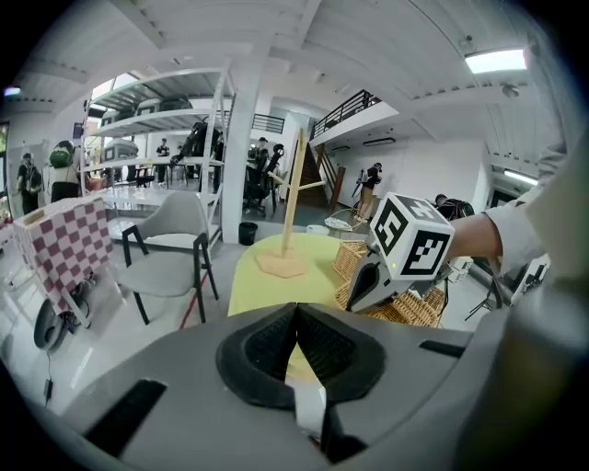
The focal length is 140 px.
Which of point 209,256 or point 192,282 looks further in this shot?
point 209,256

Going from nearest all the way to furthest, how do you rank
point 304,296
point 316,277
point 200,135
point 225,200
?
point 304,296
point 316,277
point 200,135
point 225,200

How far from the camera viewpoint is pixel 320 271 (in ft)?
1.32

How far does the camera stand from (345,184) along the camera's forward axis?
16.724ft

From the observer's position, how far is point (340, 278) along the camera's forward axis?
15.32 inches

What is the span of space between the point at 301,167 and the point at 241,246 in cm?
167.6

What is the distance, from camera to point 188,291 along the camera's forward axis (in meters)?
0.52

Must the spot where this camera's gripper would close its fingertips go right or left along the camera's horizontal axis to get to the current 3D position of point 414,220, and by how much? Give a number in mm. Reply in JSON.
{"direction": "right", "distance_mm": 107}

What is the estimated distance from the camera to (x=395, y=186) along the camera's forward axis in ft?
10.21

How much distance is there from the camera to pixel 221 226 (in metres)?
1.76

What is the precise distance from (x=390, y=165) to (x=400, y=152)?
0.45 metres

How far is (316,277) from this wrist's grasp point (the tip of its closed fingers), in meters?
0.28

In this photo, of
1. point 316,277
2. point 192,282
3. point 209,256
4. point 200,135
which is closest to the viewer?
point 316,277

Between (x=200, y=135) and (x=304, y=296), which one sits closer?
(x=304, y=296)

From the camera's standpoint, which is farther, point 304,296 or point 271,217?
point 271,217

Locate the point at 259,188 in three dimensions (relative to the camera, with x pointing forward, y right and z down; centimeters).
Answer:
(189.7, -50.4, -66.2)

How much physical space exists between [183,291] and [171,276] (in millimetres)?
139

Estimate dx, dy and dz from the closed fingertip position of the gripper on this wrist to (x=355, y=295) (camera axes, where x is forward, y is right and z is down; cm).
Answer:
(11.6, 10.1, 5.7)

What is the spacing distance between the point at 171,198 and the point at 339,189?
3.74 meters

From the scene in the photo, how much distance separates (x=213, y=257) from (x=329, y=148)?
5.93 m

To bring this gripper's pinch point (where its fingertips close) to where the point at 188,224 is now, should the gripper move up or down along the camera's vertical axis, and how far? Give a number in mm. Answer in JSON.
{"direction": "up", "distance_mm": 118}

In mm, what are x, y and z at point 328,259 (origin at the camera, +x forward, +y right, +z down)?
(477, 116, 91)

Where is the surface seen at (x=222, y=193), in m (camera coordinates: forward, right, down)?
(1.531, -0.882, -0.493)

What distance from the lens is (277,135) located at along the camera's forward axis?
5.70 metres

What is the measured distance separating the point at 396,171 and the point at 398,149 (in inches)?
25.18

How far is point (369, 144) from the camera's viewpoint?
11.137ft

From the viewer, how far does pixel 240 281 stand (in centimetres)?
30.8
